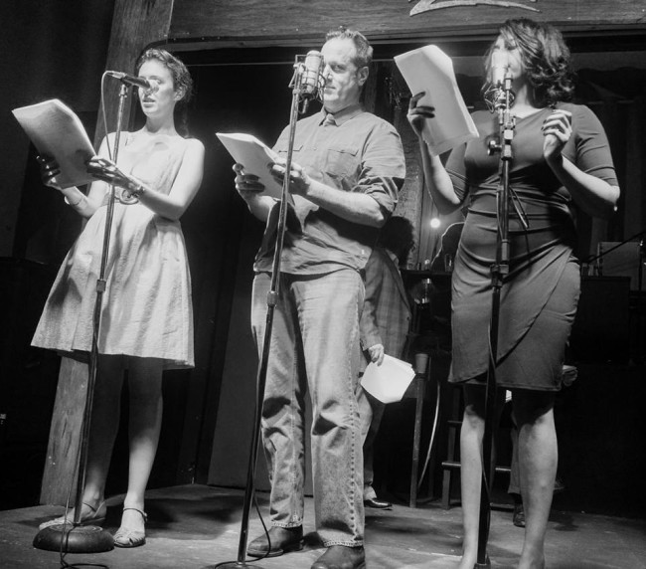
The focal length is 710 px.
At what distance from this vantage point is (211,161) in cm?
387

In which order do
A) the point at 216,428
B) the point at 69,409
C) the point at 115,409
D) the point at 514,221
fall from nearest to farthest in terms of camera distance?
the point at 514,221 < the point at 115,409 < the point at 69,409 < the point at 216,428

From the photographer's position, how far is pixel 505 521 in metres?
3.60

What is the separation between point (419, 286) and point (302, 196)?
106 inches

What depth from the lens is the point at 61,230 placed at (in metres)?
4.51

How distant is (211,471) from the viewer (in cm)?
400

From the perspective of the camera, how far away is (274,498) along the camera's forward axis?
2236 millimetres

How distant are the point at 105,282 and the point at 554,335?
1274mm

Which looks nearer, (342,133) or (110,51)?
(342,133)

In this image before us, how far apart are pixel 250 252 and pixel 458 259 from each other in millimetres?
2249

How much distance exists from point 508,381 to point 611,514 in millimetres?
2835

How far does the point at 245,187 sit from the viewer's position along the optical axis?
2180 mm

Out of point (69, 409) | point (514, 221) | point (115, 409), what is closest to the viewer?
point (514, 221)

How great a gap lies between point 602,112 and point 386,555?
20.0ft

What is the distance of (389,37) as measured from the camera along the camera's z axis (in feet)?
9.36

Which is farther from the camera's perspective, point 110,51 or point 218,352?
point 218,352

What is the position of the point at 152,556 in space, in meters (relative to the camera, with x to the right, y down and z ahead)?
(-0.50, 0.79, 2.06)

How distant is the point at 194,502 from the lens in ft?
10.6

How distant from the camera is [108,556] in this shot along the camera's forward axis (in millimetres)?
2020

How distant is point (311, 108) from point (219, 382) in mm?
1654

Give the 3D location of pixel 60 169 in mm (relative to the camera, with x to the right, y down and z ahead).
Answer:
(-827, -361, 2229)

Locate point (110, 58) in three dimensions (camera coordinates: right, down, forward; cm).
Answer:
(-96, -102, 319)
